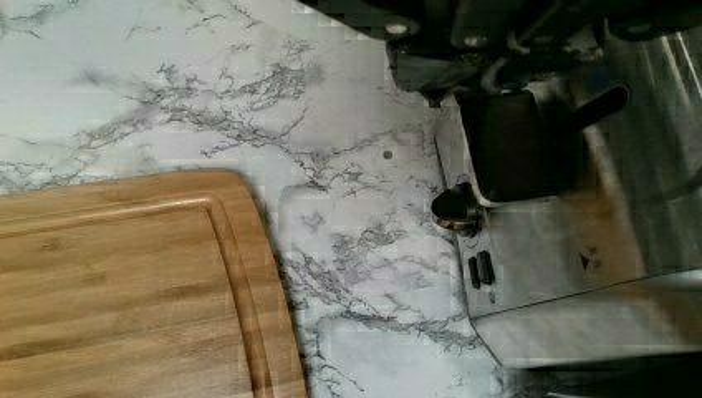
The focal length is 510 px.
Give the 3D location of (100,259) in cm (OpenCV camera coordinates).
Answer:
(-13.5, 3.4, 26.8)

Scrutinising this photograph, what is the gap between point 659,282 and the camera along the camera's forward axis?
0.15 meters

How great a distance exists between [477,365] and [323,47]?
0.22 metres

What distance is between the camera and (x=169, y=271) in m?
0.27

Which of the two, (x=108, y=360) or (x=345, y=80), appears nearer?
(x=108, y=360)

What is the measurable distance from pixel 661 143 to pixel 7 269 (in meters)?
0.29

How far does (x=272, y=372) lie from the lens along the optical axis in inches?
10.27

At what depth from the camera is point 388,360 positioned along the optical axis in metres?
0.29

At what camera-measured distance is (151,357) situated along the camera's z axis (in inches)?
10.09

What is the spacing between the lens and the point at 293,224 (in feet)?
1.00

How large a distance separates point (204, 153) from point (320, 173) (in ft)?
0.23

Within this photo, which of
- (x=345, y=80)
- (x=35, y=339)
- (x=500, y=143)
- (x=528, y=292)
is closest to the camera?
(x=500, y=143)

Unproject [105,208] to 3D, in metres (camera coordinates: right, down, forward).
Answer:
(-0.136, 0.008, 0.276)

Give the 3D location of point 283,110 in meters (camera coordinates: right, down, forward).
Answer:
(-0.048, -0.053, 0.327)

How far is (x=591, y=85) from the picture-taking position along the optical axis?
16.9cm

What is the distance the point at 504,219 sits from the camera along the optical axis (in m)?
0.22

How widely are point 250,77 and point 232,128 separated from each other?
0.04 meters

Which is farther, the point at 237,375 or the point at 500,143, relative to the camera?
the point at 237,375

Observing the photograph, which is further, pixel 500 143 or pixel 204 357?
pixel 204 357

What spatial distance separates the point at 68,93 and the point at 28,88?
0.079ft

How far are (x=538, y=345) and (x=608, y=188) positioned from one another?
3.54 inches

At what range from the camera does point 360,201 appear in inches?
12.33

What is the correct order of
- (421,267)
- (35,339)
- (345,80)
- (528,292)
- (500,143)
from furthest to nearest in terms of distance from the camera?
(345,80) > (421,267) > (35,339) > (528,292) > (500,143)
